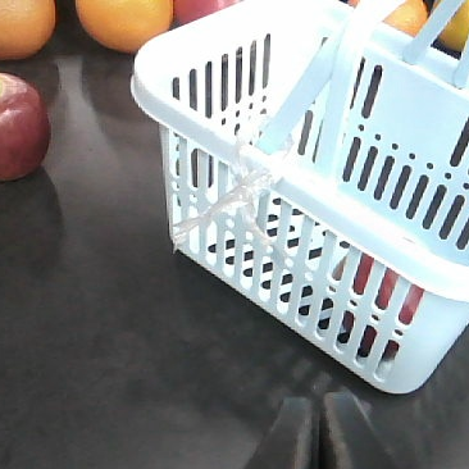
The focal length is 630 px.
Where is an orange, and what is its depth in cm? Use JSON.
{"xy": [121, 24], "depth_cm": 62.0}
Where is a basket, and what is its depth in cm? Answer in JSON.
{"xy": [368, 185], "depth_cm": 53.9}
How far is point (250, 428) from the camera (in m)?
0.409
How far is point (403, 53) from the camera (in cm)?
46.6
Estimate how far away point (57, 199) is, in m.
0.514
